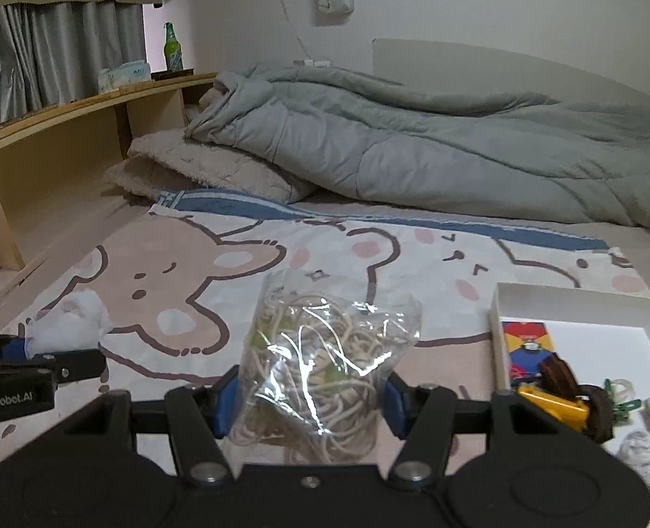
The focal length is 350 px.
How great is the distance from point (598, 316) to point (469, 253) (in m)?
0.228

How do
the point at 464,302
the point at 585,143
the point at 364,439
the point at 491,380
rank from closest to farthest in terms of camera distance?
the point at 364,439
the point at 491,380
the point at 464,302
the point at 585,143

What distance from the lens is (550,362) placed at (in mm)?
261

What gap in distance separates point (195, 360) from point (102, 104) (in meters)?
0.707

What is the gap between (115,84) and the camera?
2.687ft

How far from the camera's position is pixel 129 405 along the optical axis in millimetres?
74

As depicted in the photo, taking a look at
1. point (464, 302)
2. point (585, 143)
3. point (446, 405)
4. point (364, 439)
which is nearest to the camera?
point (446, 405)

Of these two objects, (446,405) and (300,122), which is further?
(300,122)

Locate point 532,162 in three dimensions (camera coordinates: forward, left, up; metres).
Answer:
(0.675, -0.475, 0.239)

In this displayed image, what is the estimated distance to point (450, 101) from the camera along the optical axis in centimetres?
89.7

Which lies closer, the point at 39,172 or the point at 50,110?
the point at 50,110

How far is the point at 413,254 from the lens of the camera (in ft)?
1.721

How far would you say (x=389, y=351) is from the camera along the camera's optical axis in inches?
5.17

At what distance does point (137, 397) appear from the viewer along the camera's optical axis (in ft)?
1.020

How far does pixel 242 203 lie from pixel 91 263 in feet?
1.053

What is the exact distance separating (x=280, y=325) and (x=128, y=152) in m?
0.806

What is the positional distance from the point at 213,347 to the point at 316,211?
1.427 ft

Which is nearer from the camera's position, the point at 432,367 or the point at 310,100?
the point at 432,367

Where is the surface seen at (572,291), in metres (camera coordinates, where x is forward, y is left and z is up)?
(0.365, -0.319, -0.030)

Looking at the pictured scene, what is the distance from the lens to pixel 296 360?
0.126 meters

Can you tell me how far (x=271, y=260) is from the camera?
551 millimetres

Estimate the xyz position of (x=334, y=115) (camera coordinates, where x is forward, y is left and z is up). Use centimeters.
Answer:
(81.2, -2.6, 36.8)

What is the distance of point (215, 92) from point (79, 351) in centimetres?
77.4
